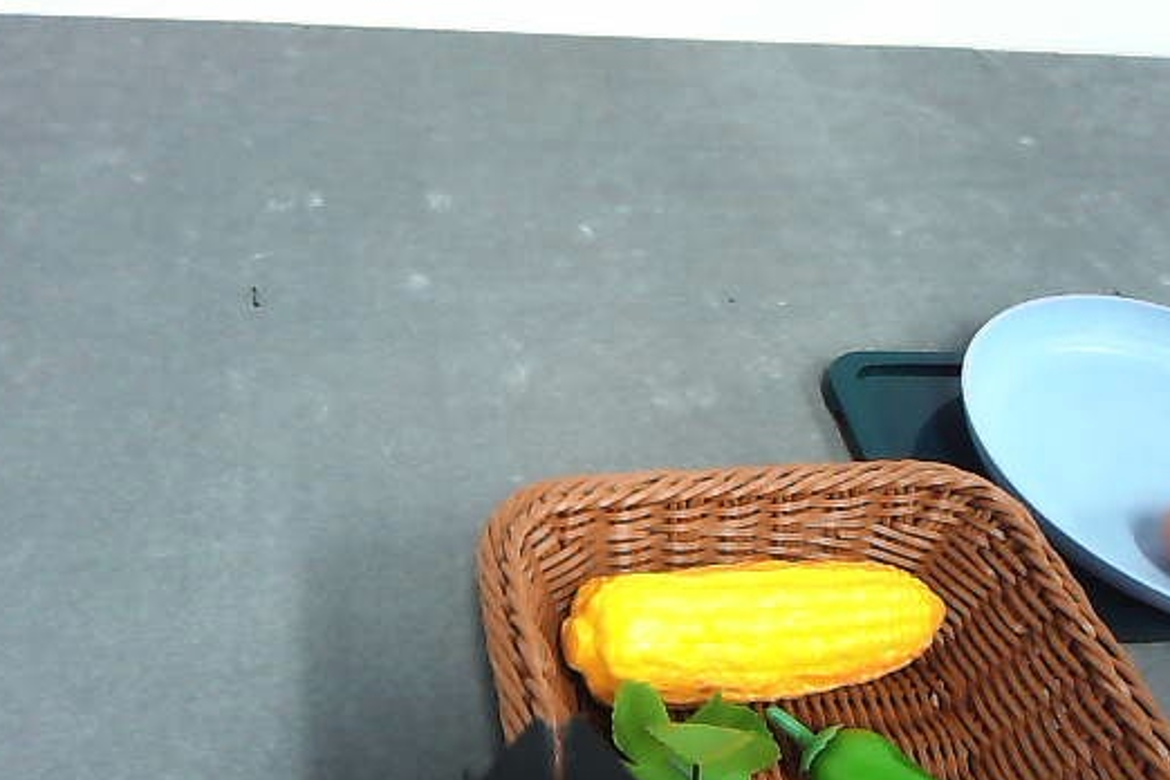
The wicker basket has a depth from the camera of 33.8 cm.
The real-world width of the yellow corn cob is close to 4.4 cm.
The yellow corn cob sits 32.1 cm from the camera.
